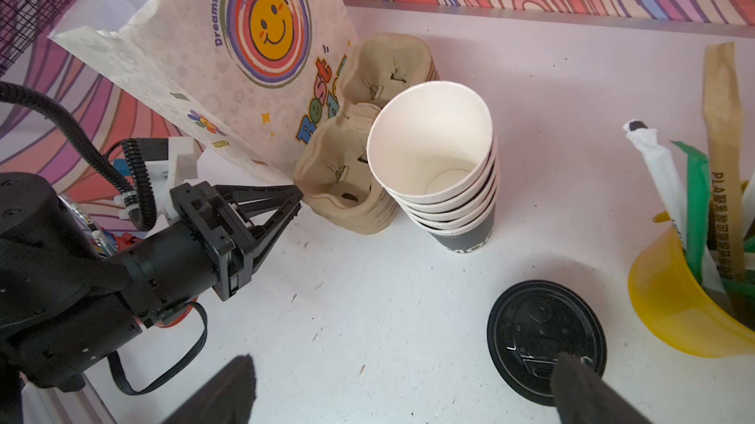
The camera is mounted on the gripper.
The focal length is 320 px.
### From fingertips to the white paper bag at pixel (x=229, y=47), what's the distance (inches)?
12.0 inches

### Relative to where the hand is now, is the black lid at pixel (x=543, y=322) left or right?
Right

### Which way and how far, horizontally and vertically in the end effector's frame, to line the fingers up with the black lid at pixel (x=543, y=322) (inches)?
4.9 inches to the right / 5.4 inches down

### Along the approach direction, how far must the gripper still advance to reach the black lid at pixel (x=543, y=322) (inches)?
5.7 inches

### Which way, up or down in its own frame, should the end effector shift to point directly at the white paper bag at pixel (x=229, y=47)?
Up

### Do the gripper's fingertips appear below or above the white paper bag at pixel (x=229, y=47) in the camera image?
Below

